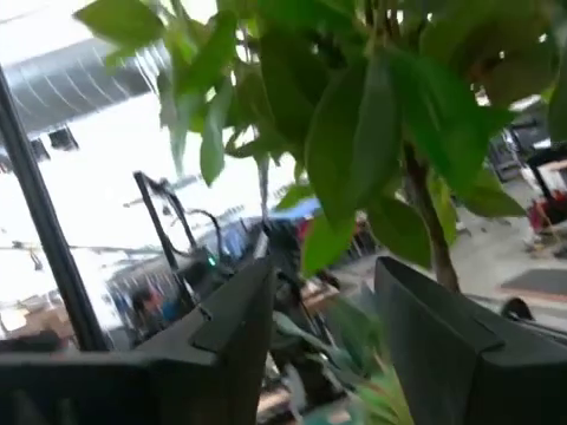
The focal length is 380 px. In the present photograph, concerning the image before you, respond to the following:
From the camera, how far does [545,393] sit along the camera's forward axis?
0.140 ft

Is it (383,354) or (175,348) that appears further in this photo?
(383,354)

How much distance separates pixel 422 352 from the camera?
0.246ft

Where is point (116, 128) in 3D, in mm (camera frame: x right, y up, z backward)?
(-1080, 546, -2473)

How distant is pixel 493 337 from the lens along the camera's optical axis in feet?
0.20

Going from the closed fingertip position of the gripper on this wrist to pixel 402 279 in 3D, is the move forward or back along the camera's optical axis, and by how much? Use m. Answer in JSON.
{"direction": "back", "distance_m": 0.023}

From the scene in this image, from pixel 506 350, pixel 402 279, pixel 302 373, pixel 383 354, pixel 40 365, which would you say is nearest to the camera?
pixel 40 365

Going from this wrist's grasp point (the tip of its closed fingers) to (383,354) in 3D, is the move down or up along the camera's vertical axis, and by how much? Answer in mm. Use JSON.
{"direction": "down", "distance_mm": 96}

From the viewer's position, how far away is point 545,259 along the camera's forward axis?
2.36 meters

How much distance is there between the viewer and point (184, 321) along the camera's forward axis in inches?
2.61

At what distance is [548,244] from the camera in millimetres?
2462

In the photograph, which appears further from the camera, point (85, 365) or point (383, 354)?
point (383, 354)

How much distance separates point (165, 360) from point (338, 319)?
372 mm

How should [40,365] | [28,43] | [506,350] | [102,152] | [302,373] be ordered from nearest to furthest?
[40,365] < [506,350] < [302,373] < [28,43] < [102,152]

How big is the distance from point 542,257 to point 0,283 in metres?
3.62

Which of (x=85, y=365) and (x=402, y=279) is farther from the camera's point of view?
(x=402, y=279)

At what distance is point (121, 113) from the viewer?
2459mm

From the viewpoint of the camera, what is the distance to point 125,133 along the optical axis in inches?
98.12

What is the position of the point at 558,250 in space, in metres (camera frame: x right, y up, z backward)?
(1.803, -0.253, -2.407)

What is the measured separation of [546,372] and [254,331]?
49 mm

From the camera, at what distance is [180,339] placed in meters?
0.06

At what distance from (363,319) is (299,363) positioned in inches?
17.42

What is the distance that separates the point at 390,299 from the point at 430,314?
0.58 inches

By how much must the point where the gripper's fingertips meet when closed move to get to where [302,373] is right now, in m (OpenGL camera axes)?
(0.025, -0.302, -0.640)

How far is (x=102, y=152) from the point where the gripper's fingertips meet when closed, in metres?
2.65

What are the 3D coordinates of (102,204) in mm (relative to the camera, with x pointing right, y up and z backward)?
(-1135, 47, -2401)
